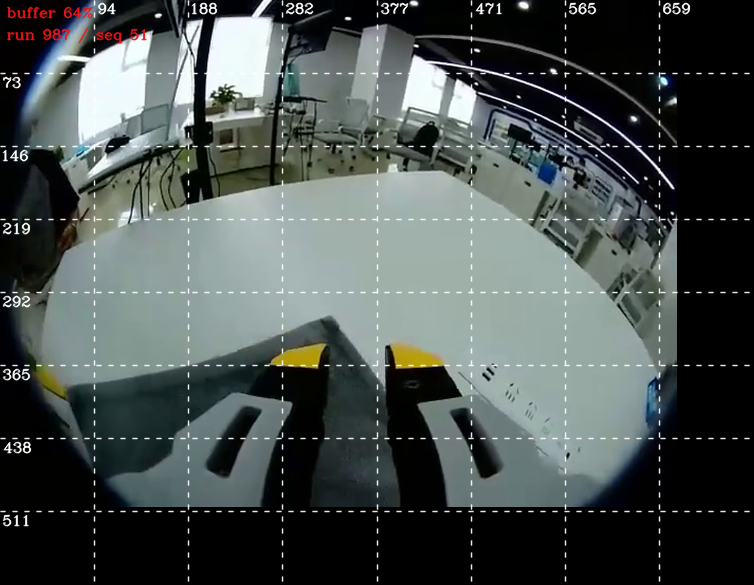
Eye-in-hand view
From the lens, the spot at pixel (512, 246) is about 41.7 centimeters away.
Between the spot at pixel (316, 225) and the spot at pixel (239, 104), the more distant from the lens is the spot at pixel (239, 104).
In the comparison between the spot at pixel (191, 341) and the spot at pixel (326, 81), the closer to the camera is the spot at pixel (191, 341).
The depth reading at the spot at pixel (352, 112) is 271.8 centimeters.
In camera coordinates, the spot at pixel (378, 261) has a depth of 31.0 centimeters.
